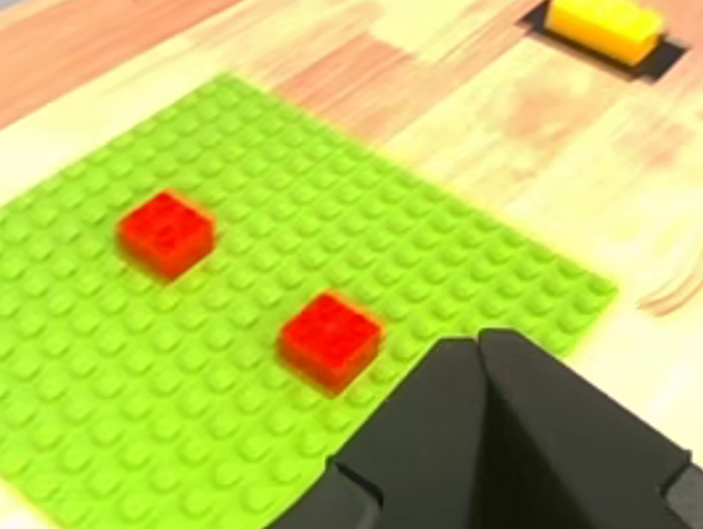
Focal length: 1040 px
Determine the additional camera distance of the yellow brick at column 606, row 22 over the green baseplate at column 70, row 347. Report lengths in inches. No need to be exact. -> Approx. 8in.
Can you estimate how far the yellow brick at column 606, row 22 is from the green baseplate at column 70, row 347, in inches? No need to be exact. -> Approx. 15in.
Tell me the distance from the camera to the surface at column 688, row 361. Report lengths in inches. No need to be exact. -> Approx. 18in.
